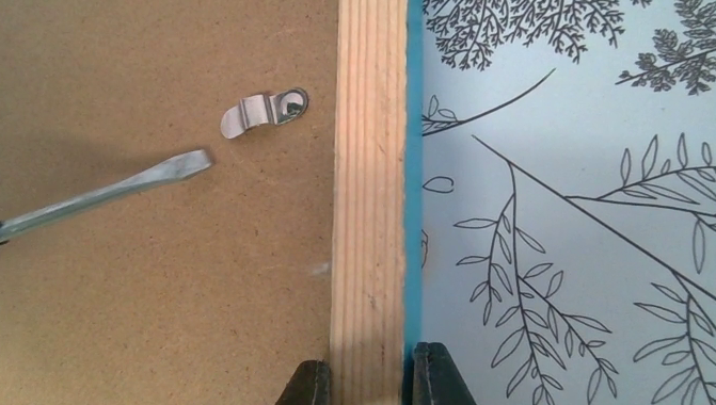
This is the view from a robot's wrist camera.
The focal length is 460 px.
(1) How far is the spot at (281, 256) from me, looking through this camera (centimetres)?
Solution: 10.3 cm
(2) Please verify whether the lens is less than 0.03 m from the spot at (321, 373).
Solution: no
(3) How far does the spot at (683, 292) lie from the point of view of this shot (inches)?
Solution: 3.6 in
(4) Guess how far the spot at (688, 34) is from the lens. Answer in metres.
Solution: 0.098 m
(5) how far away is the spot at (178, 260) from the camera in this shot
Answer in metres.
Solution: 0.111 m
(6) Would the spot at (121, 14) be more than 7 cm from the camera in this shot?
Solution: yes
